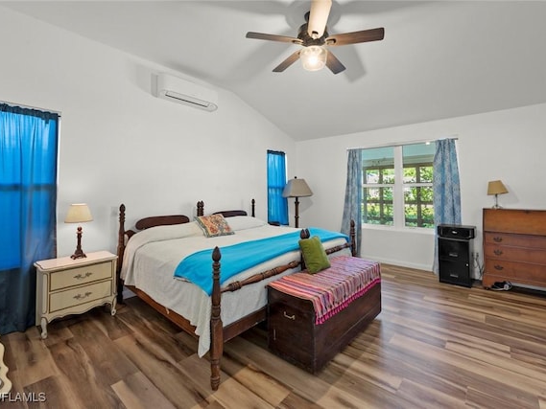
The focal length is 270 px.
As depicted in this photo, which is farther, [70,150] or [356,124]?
[356,124]

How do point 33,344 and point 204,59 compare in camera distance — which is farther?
point 204,59

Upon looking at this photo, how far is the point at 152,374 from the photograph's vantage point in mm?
2001

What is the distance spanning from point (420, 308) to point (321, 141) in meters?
3.63

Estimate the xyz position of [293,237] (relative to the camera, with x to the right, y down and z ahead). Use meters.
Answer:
(0.25, 0.40, 3.25)

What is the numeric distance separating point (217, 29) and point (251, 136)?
2060 mm

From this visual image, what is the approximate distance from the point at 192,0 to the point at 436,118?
3.65 m

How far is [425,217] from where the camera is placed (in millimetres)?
4338

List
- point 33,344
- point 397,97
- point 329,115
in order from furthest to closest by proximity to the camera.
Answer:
1. point 329,115
2. point 397,97
3. point 33,344

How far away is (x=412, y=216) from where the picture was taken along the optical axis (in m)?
4.48

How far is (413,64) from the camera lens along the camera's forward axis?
3100 millimetres

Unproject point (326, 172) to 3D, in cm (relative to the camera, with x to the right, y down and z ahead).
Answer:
(112, -65, 542)

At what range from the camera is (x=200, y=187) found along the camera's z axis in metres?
4.14

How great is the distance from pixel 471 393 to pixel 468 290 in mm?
2105

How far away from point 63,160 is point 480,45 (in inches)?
179

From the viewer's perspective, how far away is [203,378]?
195cm

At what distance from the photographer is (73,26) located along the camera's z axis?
2923mm

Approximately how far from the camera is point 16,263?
268cm

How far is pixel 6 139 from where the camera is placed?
8.68ft

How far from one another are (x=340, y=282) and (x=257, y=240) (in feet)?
3.78

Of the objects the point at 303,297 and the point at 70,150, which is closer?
the point at 303,297

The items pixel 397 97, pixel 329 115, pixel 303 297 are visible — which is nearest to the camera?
pixel 303 297

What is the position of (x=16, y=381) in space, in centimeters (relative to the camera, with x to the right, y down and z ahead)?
(-178, 124, 196)
